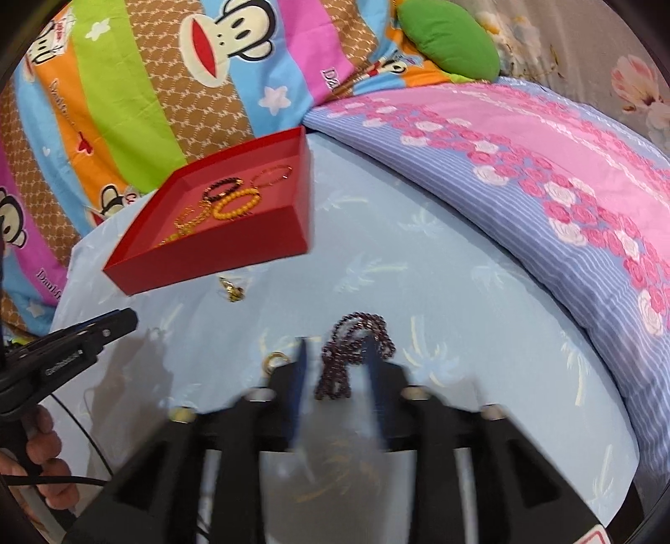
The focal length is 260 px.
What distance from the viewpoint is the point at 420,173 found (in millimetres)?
230

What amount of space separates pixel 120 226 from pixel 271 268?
42.1cm

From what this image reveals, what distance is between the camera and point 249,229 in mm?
193

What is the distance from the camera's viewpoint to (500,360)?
5.08 inches

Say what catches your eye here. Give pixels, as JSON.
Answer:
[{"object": "dark purple bead string", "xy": [350, 356]}]

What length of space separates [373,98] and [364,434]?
54.7 cm

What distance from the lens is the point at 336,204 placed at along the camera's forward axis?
0.855 ft

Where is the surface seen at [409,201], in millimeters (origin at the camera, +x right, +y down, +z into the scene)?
(73, -80, 243)

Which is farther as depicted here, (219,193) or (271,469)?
(219,193)

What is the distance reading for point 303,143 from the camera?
0.282m

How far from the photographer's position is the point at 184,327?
0.193 metres

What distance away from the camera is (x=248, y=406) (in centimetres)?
7.2

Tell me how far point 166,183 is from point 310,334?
36.5 cm

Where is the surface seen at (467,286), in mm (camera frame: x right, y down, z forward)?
(93, 4, 168)

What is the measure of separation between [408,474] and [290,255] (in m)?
0.185

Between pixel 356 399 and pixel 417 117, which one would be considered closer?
pixel 356 399

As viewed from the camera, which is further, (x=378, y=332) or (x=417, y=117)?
(x=417, y=117)

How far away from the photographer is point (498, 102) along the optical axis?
35.9 cm
